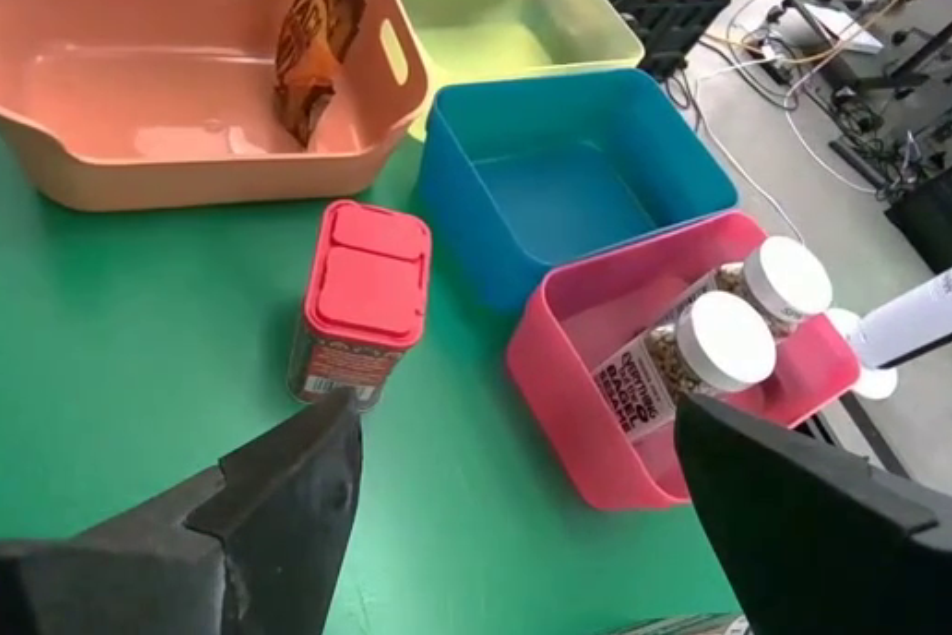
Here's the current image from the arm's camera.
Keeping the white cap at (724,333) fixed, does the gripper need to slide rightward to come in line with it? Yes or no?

Yes.

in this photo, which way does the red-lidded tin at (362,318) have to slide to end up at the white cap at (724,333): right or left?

Right.

